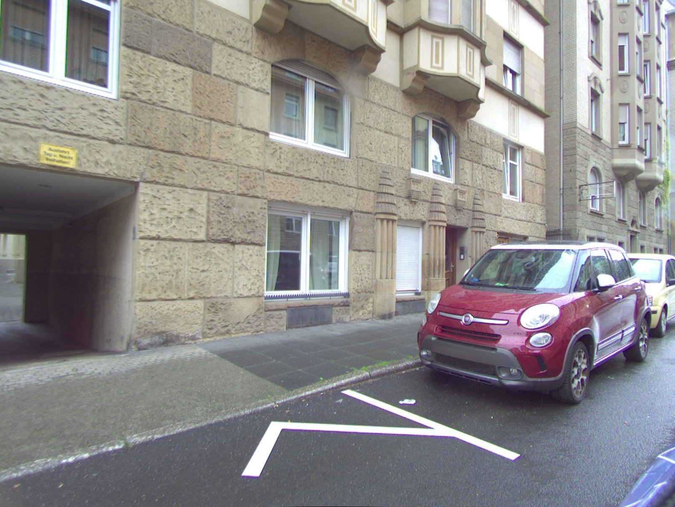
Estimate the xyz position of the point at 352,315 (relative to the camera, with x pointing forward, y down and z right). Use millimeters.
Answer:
(8497, 1206, 316)

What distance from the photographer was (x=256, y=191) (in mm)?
7031

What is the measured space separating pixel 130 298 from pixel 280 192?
289 cm

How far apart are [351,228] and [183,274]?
3.55m

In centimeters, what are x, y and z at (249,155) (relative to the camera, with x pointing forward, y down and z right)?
(698, -158, -148)

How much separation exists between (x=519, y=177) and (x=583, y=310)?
34.0ft

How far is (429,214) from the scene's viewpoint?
1014 cm

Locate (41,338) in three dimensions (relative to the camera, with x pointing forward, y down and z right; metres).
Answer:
(9.26, 1.80, -6.56)

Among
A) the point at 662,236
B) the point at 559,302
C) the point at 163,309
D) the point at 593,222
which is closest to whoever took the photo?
the point at 559,302

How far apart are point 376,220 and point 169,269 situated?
4.43 m

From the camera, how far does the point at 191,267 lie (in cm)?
630

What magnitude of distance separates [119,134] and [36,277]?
31.3 feet

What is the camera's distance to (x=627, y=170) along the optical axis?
64.4ft

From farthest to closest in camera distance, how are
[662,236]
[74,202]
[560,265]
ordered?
1. [662,236]
2. [74,202]
3. [560,265]

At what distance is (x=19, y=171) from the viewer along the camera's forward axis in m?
5.56

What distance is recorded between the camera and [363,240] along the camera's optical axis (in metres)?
8.63

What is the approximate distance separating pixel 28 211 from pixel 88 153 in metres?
5.42

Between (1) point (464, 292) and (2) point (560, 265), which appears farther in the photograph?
(2) point (560, 265)

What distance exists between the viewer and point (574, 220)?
54.6 ft

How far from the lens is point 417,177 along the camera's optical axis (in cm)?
961

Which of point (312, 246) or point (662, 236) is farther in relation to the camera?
point (662, 236)

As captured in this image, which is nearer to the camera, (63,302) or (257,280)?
(257,280)

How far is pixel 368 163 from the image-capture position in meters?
8.78
